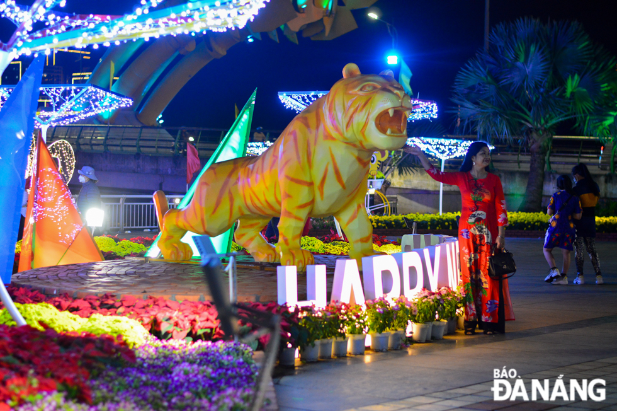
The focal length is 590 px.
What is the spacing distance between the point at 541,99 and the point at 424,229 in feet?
18.4

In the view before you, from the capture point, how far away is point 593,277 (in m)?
9.57

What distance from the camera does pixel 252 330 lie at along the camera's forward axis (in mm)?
3977

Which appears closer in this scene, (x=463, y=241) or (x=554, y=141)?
(x=463, y=241)

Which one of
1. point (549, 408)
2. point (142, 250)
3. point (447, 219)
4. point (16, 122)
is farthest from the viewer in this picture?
point (447, 219)

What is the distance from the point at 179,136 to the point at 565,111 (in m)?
15.0

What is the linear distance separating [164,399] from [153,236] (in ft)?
40.6

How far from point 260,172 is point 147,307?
1917 mm

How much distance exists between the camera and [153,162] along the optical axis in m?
25.1

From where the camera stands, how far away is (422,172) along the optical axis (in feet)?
84.3

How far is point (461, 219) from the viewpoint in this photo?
534 centimetres

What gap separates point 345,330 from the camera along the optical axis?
4.43 m

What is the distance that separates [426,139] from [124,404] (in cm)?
1768

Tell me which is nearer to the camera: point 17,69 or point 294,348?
point 294,348

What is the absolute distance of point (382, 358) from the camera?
4277mm

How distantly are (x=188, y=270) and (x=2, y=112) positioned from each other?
231 centimetres

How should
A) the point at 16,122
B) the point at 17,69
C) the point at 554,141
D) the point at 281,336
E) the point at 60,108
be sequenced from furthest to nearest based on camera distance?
the point at 17,69, the point at 554,141, the point at 60,108, the point at 16,122, the point at 281,336

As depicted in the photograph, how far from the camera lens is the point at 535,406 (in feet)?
10.2

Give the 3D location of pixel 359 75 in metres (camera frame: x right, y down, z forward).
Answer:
(0.46, -1.16, 5.25)

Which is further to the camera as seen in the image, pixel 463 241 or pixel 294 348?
pixel 463 241

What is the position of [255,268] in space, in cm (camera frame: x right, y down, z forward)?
(-57, 69, 636)

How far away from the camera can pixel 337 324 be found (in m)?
4.31

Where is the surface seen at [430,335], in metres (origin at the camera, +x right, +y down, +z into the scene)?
(1.04, 1.10, 4.97)
